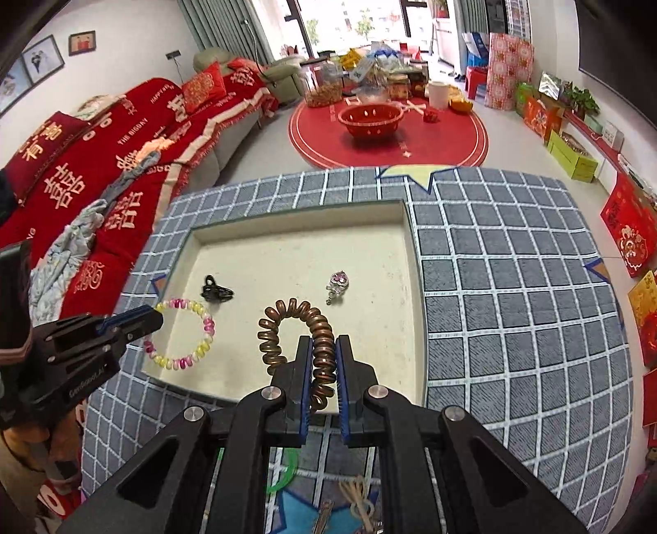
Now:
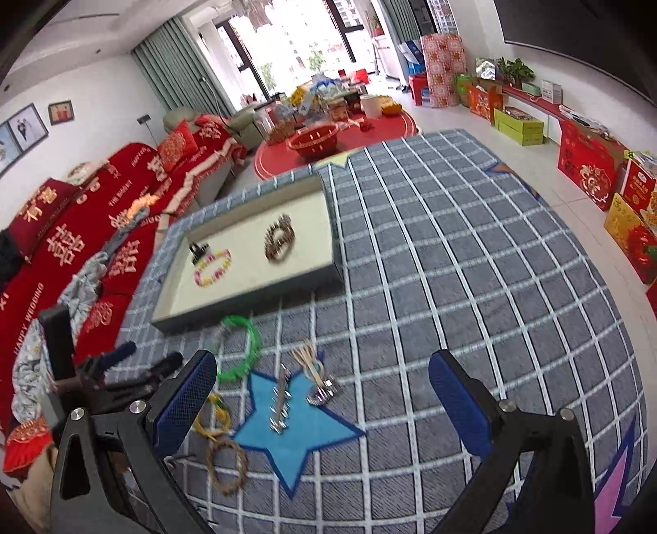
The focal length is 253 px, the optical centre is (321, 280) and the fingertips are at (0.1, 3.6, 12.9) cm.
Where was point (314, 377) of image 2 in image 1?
[361, 517]
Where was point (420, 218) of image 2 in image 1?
[522, 330]
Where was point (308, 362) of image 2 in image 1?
[356, 500]
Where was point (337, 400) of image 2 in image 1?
out of view
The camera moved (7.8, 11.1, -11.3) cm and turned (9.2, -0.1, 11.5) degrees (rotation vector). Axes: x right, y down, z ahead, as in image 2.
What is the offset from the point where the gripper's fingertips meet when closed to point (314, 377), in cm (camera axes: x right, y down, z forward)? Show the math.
Same point in image 1: (361, 517)
Lens distortion: too large to triangulate
Depth ≈ 21.6 cm
Right of the camera ≈ -0.7 cm
Down from the camera ≈ 8.7 cm
Offset = (right, down, depth) - fingertips = (-0.7, 8.7, 21.6) - (0.1, 3.6, 12.9) = (-0.8, 5.1, 8.7) cm
Between the fingers? no
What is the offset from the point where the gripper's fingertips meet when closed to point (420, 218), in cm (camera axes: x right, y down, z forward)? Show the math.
Same point in image 1: (522, 330)
Lens distortion: too large to triangulate
Depth ≈ 28.7 cm
Right of the camera ≈ 12.1 cm
Down from the camera ≈ -7.6 cm
Offset = (right, down, depth) - fingertips = (12.1, -7.6, 28.7) - (0.1, 3.6, 12.9) = (12.0, -11.2, 15.8) cm
Between the fingers? no
